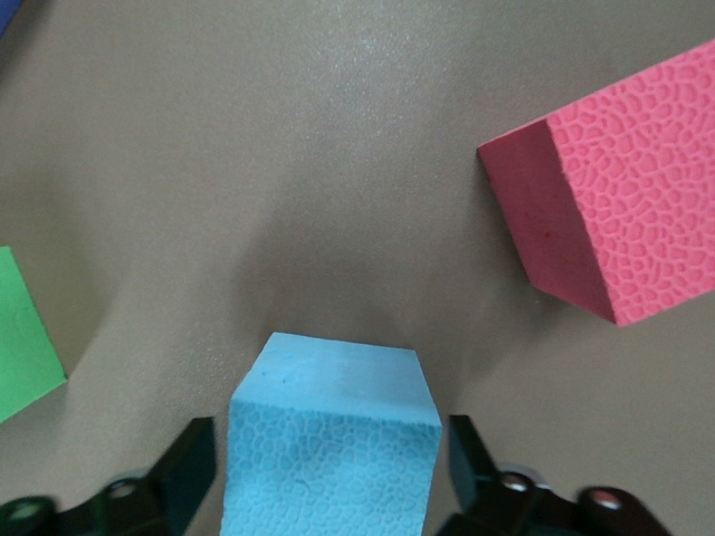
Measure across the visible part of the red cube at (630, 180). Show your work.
True size ≈ 5.9 cm
Edge pixels: (594, 94), (682, 303)
Size in the image = √((682 - 594)² + (303 - 94)²) = 227 px
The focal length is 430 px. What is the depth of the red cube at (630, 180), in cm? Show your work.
Distance = focal length · true size / size in the image = 430 · 5.9 / 227 = 11.2 cm
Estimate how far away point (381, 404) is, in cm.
12.3
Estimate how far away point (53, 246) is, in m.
0.171
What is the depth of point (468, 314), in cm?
17.5
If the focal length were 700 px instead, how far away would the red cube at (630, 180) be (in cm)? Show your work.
Distance = focal length · true size / size in the image = 700 · 5.9 / 227 = 18.2 cm
